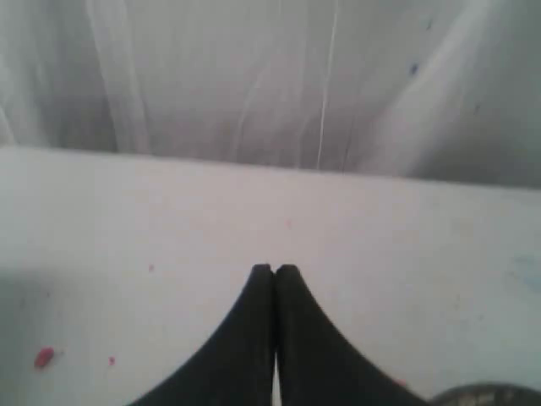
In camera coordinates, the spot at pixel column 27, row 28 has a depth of 0.660m.
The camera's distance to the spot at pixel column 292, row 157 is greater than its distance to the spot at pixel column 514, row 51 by 0.129m.
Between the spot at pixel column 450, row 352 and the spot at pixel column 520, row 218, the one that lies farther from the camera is the spot at pixel column 520, row 218.
